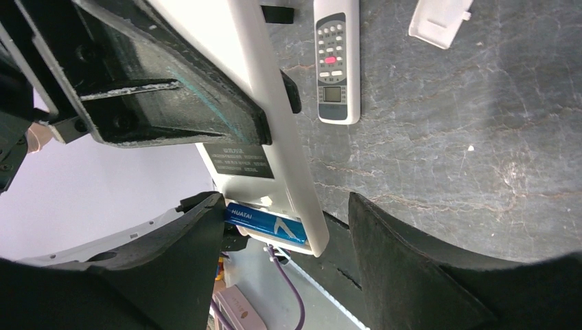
If you want to line up with the blue battery, is it a left or a right move?
left
how far is the white remote control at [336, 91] in front of gripper along the direction its pointing
Use centimetres. Round it. Say it as you would aloud.
seventeen centimetres
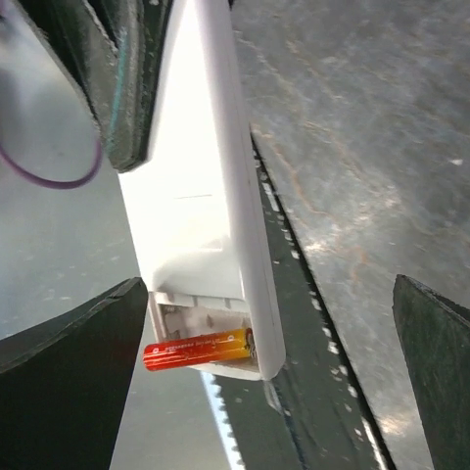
If you want to line up with the red-orange battery, is it a left or a right move?
left
